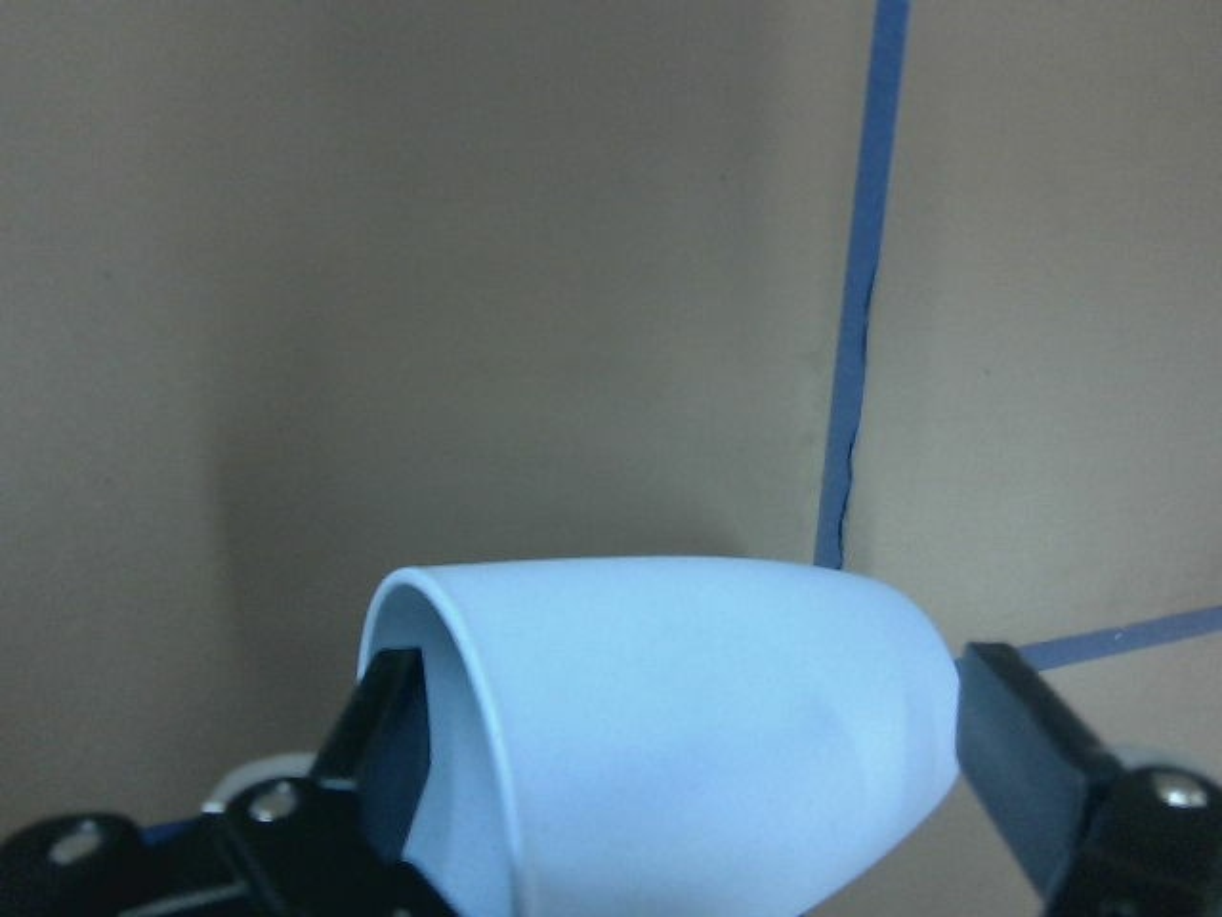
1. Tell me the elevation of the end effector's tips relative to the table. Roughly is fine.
5 cm
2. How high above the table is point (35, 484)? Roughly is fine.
0 cm
